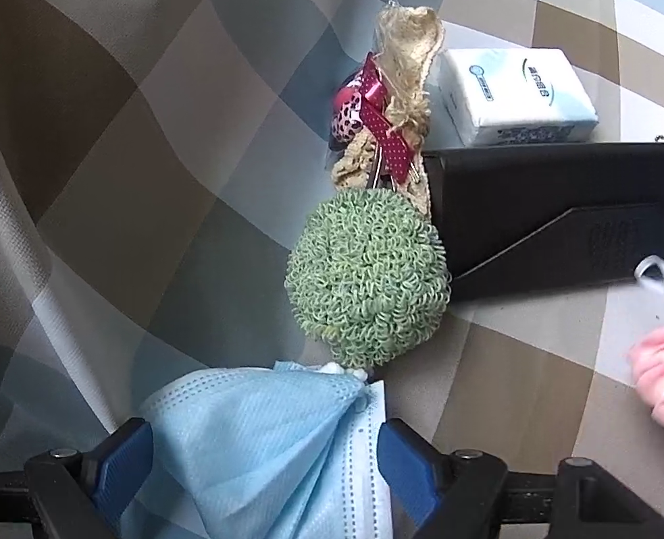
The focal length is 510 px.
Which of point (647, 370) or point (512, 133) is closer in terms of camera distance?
point (647, 370)

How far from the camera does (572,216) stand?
18.6 cm

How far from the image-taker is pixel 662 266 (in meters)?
0.206

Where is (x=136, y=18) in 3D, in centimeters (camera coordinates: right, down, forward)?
(-6.4, -8.8, 14.9)

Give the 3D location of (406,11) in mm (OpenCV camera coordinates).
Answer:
(35, -114, 201)

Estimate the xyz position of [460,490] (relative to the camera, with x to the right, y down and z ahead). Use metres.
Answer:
(0.025, 0.040, 0.085)

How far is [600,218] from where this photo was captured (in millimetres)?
187

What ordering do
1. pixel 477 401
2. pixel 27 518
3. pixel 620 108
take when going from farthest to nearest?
pixel 620 108, pixel 477 401, pixel 27 518

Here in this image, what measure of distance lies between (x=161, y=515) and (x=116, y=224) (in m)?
0.108

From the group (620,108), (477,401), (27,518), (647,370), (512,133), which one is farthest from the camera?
(620,108)

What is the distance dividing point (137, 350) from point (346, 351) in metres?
0.075

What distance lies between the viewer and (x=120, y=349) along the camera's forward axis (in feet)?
0.523

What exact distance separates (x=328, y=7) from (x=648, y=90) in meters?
0.208

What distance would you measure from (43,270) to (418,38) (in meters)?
0.177

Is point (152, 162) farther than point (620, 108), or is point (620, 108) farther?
point (620, 108)

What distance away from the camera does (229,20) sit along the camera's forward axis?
0.632 ft

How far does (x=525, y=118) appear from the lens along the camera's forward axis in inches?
8.64

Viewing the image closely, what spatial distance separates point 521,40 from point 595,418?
8.78 inches

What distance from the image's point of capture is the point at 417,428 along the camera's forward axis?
0.624ft

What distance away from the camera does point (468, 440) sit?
188mm

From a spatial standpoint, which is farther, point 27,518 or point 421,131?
point 421,131

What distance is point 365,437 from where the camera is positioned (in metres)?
0.153
